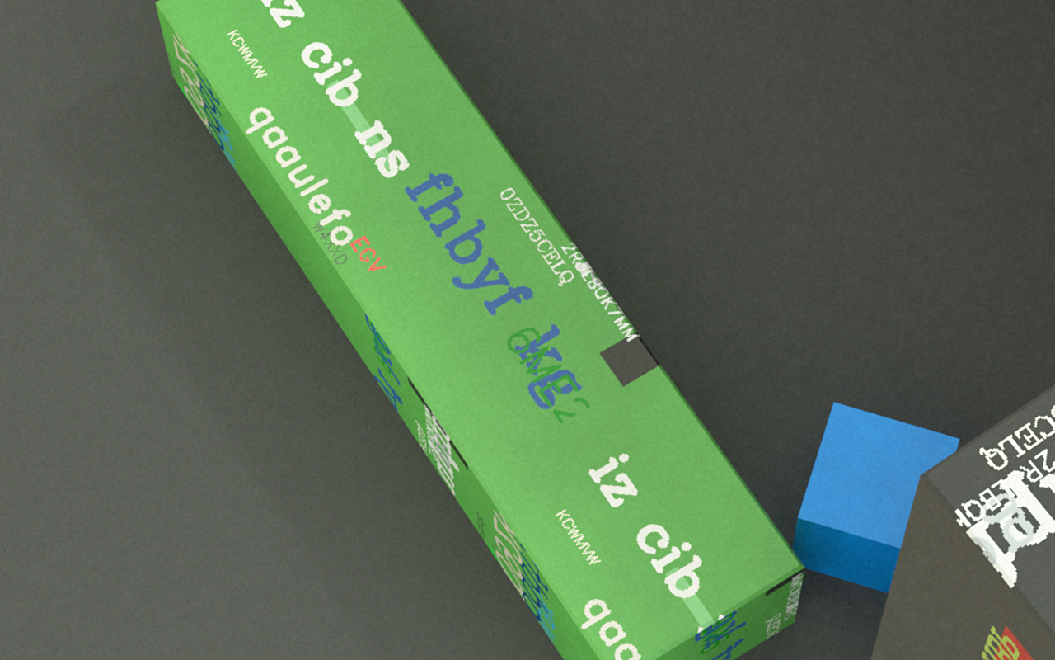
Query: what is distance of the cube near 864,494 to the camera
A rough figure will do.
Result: The depth is 70 centimetres.
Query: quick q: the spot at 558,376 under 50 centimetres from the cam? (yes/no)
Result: No
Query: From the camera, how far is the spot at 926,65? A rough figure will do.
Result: 78 centimetres from the camera.
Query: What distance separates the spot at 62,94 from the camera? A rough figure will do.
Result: 78 centimetres.
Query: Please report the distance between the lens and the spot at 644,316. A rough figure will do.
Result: Looks like 75 centimetres.
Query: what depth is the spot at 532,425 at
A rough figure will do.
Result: That's 70 centimetres.
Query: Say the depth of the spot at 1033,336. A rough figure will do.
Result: Close to 75 centimetres.
